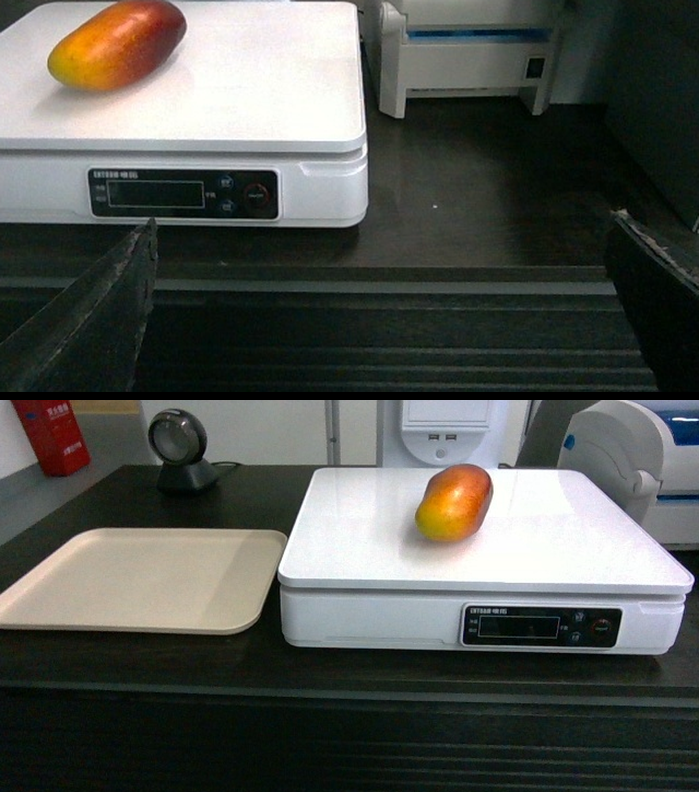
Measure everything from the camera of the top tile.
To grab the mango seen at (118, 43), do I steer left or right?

Left

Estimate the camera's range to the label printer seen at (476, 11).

50.5 centimeters

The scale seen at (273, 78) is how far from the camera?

45.1 centimeters

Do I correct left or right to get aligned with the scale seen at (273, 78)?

Left

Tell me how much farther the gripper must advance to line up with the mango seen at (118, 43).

30.1 centimeters

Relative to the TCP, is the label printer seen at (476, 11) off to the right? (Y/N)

Y

